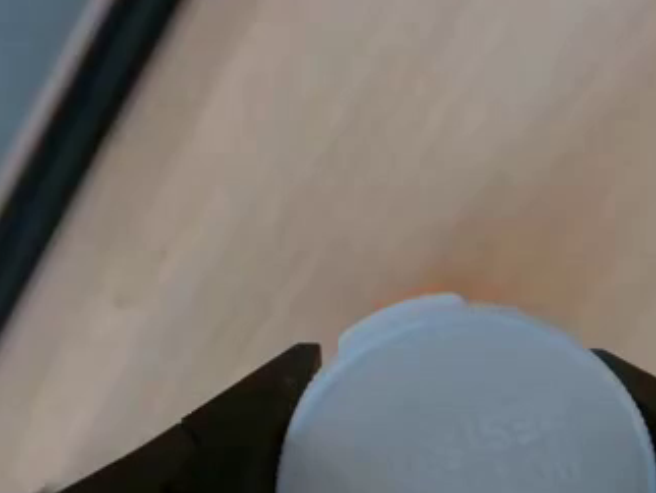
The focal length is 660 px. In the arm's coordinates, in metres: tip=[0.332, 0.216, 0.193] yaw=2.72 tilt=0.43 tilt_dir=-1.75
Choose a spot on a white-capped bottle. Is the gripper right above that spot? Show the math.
White-capped bottle: pixel (471, 467)
Spot straight below the gripper: (453, 382)
Offset right in the picture ≈ 0.003 m
Offset up in the picture ≈ -0.006 m
Picture right, in the arm's axes = (cos(yaw), sin(yaw)) = (cos(2.72), sin(2.72)) = (-0.912, 0.409)
Picture up, in the arm's axes = (-sin(yaw), cos(yaw)) = (-0.409, -0.912)
Move = offset right × picture right + offset up × picture up = 0.003 × (-0.912, 0.409) + (-0.006) × (-0.409, -0.912) = (0.000, 0.007) m
Target = tip + move = (0.332, 0.216) + (0.000, 0.007) = (0.332, 0.223) m
Distance to move = √(0.000² + 0.007²) = 0.007 m
Lined up (within 0.02 m)? 0.007 < 0.02, so yes
